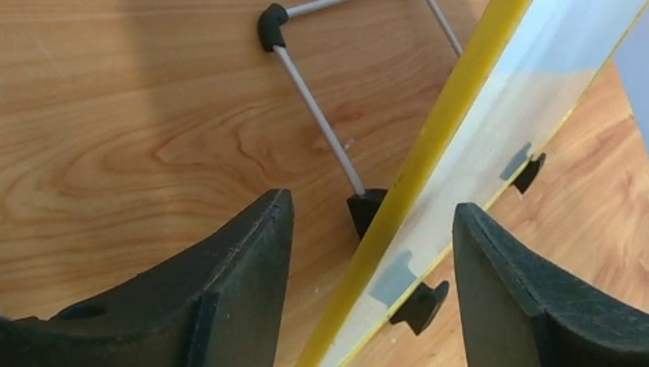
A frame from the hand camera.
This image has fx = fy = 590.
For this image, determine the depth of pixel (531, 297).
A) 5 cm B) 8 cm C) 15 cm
B)
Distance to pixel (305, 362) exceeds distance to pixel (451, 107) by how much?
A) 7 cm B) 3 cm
A)
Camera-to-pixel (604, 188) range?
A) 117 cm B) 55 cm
B)
